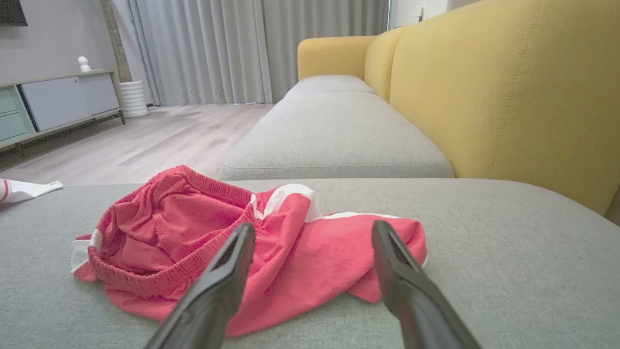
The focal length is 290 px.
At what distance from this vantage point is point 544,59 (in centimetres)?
50.4

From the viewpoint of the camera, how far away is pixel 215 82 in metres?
3.71

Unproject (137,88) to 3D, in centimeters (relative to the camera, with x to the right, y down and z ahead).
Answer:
(-179.6, -89.0, 308.4)

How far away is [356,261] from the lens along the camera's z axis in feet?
0.73

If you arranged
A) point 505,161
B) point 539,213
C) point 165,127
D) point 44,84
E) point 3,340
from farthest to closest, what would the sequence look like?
point 165,127, point 44,84, point 505,161, point 539,213, point 3,340

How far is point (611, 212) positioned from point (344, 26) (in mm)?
3351

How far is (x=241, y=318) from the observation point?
0.639ft

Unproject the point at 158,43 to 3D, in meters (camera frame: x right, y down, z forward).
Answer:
(-1.818, -1.565, 3.609)

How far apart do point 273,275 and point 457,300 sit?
5.85 inches

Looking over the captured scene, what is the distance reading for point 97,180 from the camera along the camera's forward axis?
154.0cm

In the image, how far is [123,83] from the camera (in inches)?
116.64

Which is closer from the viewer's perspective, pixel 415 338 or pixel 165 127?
pixel 415 338

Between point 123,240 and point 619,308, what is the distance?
0.41 m

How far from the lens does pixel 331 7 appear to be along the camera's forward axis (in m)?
3.39

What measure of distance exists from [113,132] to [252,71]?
1721 millimetres

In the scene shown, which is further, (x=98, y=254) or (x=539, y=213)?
(x=539, y=213)

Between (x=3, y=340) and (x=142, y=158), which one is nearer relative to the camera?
(x=3, y=340)

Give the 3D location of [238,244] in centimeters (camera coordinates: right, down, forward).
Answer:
(-2.4, 2.4, 9.5)

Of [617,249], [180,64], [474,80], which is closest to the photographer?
[617,249]

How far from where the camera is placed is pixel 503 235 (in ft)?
0.99

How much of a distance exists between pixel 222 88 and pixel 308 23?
1.28m

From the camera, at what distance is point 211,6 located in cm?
343.3

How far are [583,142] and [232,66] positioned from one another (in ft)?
11.89
